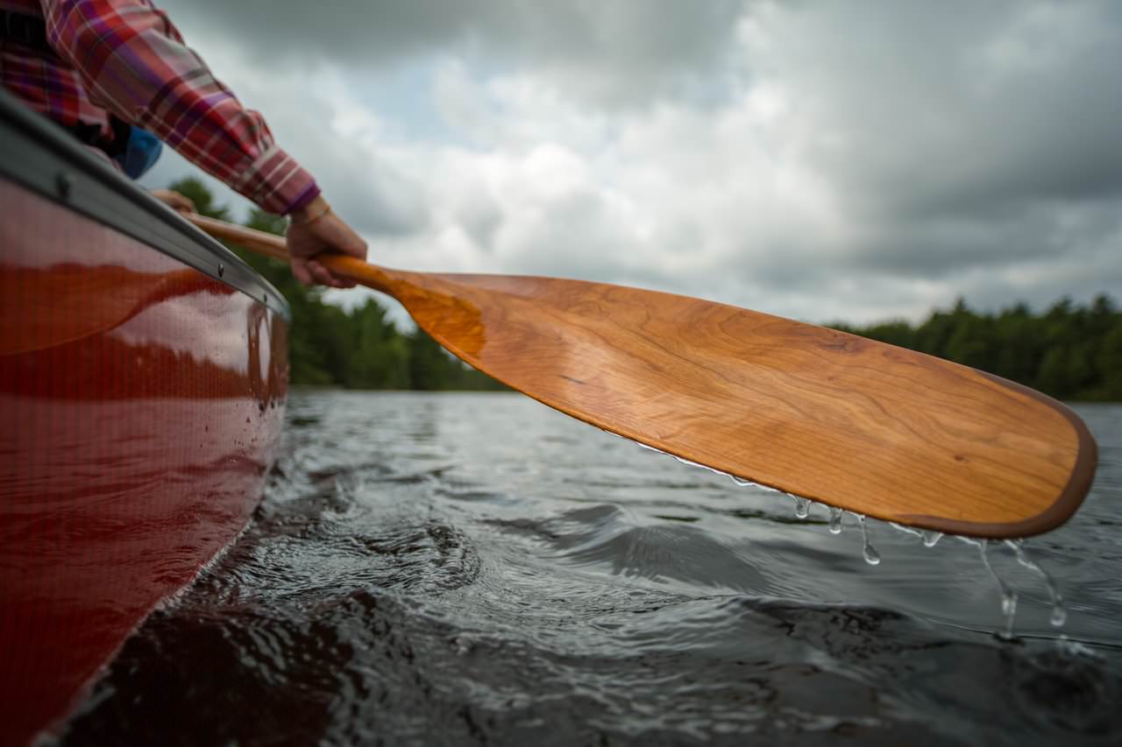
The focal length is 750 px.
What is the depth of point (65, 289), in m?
0.323
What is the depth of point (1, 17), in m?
0.475
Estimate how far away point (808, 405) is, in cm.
52.3
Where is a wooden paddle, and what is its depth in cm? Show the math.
Pixel: (756, 398)
Endpoints: (196, 222), (1085, 484)
Span in pixels = sqrt((1085 - 196)^2 + (484 - 222)^2) = 927 px
Real span: about 66.0 cm
Distance = focal length * real span / span in pixels = 750 * 66.0 / 927 = 53.4 cm
